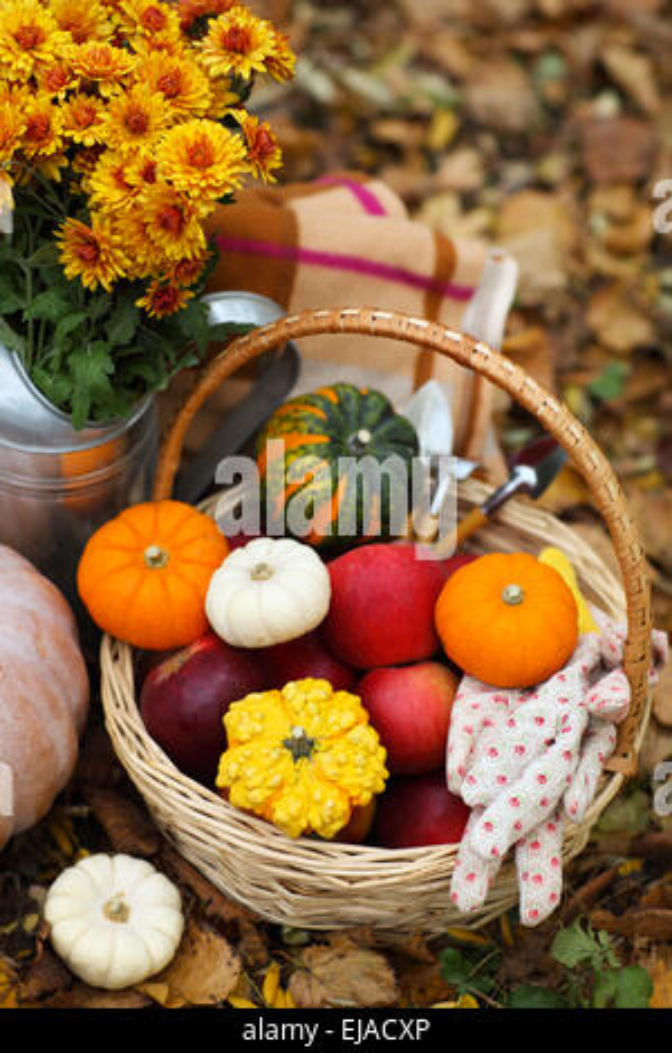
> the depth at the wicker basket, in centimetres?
90.0
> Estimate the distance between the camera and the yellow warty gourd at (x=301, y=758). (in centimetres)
91.6
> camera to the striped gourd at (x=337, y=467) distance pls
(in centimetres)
105.1
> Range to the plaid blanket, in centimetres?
116.1
